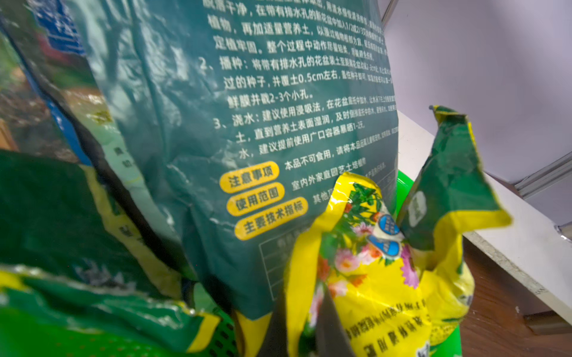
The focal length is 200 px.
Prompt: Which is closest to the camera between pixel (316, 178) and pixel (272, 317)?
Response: pixel (272, 317)

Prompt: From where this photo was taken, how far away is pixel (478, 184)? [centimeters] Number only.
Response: 7.8

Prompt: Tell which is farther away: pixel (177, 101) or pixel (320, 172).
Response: pixel (320, 172)

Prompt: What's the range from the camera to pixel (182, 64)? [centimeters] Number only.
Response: 7.1

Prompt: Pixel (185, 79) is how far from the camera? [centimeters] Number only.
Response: 7.2

